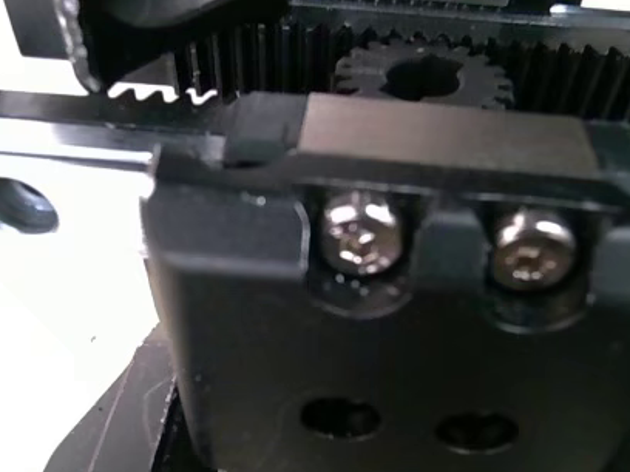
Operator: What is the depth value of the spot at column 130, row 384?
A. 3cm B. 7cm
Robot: B.
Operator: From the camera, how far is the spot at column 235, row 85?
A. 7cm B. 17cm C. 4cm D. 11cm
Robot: A.
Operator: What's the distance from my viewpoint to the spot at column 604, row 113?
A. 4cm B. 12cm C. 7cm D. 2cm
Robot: C.
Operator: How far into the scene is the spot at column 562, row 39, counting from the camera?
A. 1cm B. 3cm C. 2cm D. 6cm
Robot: D.
